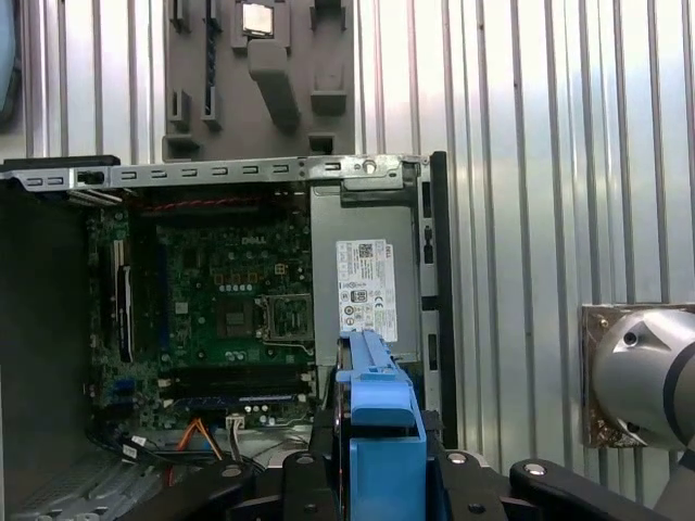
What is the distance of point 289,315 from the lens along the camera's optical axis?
46.0 centimetres

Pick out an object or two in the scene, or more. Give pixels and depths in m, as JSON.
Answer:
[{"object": "blue rail", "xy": [380, 419], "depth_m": 0.122}]

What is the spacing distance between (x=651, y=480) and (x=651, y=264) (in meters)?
0.247

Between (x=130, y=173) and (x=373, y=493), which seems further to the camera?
(x=130, y=173)

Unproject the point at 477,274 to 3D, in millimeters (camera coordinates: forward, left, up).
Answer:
(487, -150, -10)

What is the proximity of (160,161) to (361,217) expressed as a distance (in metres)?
0.285

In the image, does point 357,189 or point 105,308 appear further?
point 105,308

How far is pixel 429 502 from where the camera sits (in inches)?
4.64

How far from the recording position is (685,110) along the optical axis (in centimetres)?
49.3

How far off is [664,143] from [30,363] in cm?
68.2

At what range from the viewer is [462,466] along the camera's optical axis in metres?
0.109

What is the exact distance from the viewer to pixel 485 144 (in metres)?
0.494

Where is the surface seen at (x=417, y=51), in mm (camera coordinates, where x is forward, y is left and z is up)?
(492, -83, 246)

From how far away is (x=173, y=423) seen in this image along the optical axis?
45.7cm

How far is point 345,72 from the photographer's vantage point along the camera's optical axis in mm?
483

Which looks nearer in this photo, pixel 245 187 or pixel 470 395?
pixel 245 187

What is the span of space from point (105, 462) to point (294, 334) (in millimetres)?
225

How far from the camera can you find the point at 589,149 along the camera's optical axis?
0.491 meters
